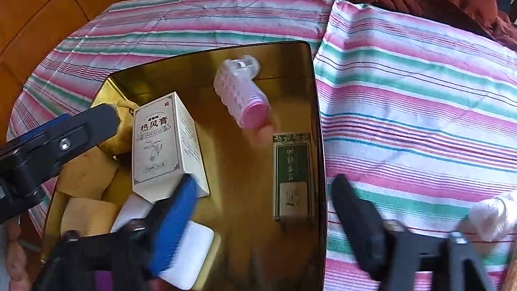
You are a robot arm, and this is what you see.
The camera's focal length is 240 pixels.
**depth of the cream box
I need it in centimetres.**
19.0

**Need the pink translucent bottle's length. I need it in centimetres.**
7.7

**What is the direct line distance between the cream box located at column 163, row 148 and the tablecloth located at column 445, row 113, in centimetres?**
28.9

